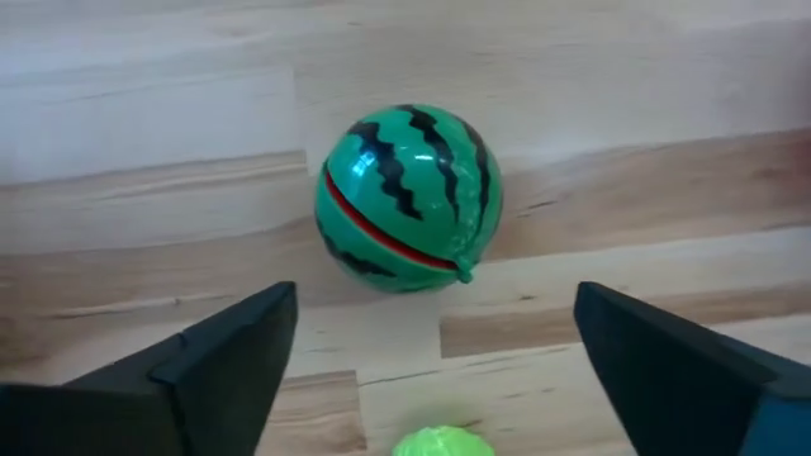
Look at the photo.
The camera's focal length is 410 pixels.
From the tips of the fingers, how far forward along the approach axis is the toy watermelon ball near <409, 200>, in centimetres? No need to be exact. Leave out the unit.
2
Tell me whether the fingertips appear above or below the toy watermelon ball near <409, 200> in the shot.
below
